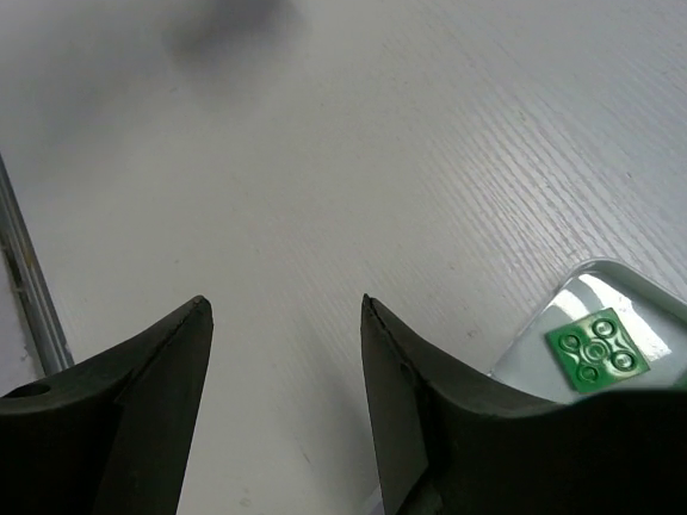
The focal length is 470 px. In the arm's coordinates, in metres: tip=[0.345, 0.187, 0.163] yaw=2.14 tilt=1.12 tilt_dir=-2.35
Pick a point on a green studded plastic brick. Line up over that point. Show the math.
Green studded plastic brick: pixel (598, 355)
Spot straight below the gripper: (395, 325)
Offset right in the image ≈ 0.101 m
Offset up in the image ≈ -0.016 m
Image right, in the arm's axes = (cos(yaw), sin(yaw)) = (cos(2.14), sin(2.14)) = (-0.539, 0.842)
Image up, in the arm's axes = (-sin(yaw), cos(yaw)) = (-0.842, -0.539)
Move = offset right × image right + offset up × image up = 0.101 × (-0.539, 0.842) + (-0.016) × (-0.842, -0.539) = (-0.041, 0.094) m
Goal = tip + move = (0.345, 0.187) + (-0.041, 0.094) = (0.304, 0.281) m
Length of the move = √((-0.041)² + 0.094²) = 0.103 m
Already lined up (within 0.02 m)? 0.103 ≥ 0.02, so no
